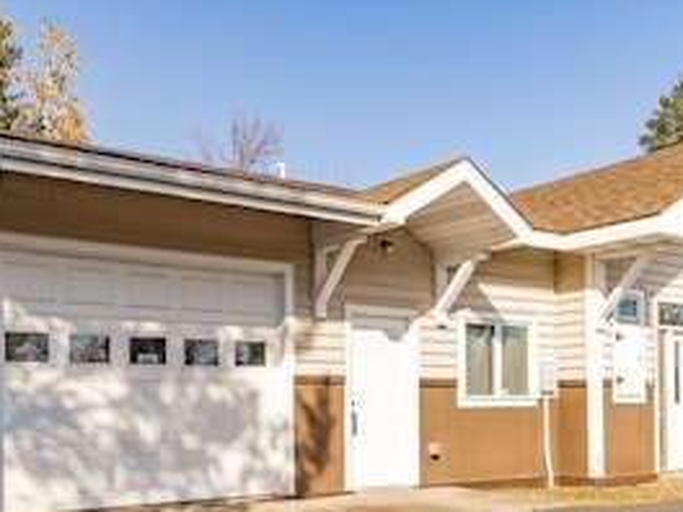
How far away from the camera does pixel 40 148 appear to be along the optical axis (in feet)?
21.8

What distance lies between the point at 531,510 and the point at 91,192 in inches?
200

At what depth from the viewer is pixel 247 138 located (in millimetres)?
29203

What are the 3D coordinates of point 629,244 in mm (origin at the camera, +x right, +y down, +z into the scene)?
(3386, -125, 10000)

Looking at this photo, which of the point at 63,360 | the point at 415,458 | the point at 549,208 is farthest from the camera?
the point at 549,208

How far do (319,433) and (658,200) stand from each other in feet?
15.5

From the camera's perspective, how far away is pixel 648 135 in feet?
113

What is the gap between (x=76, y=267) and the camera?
7809mm

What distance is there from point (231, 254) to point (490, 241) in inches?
113

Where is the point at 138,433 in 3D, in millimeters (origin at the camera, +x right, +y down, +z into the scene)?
(-1881, 1657, 7953)

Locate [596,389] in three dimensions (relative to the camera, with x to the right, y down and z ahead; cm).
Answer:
(310, 162, 1025)

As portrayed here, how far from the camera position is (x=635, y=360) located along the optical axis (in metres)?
10.8

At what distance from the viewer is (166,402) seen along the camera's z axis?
8145mm

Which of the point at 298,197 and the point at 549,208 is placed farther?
the point at 549,208

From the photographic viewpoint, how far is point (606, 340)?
10.4 meters

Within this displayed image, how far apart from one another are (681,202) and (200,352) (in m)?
5.58

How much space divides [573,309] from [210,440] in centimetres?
485

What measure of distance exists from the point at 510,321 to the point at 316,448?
3.02m

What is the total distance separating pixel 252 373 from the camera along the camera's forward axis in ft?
28.5

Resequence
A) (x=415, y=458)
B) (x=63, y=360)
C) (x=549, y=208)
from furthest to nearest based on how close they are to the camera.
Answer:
(x=549, y=208) → (x=415, y=458) → (x=63, y=360)

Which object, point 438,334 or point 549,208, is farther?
point 549,208

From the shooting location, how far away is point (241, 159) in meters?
28.9
